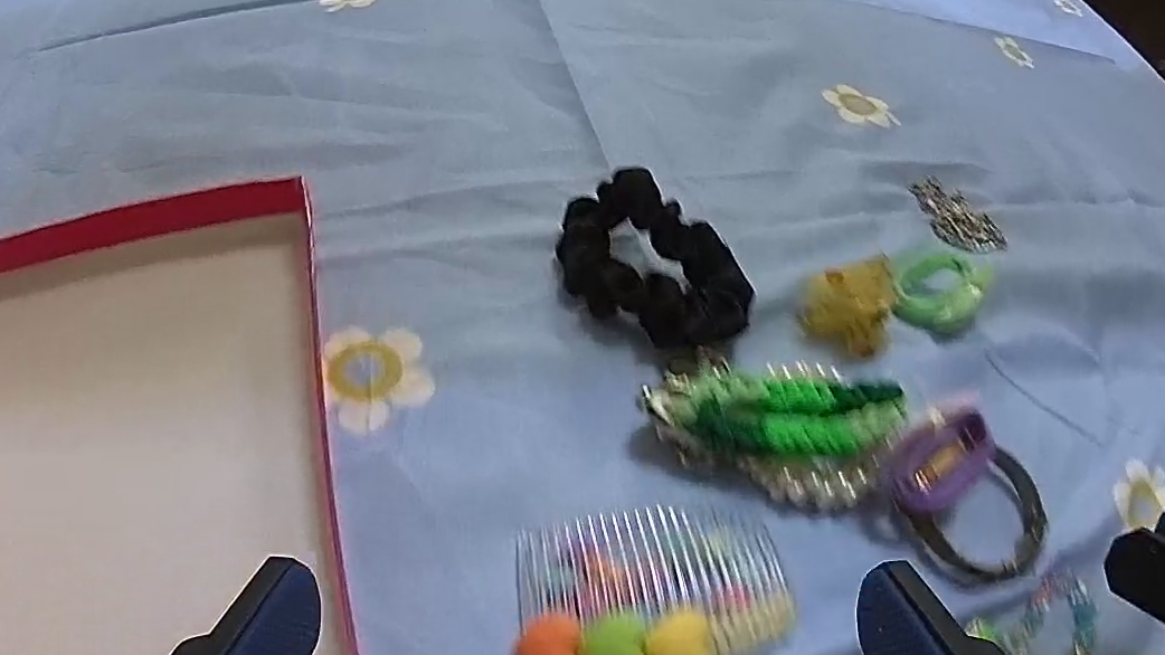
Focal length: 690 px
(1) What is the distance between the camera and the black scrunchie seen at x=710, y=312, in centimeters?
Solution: About 25 cm.
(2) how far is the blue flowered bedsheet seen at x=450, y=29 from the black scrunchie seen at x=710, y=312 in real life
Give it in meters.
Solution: My estimate is 0.25 m.
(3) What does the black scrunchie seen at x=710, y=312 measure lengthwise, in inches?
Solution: Estimated 3 in.
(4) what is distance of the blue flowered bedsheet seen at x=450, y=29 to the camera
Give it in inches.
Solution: Estimated at 14 in.
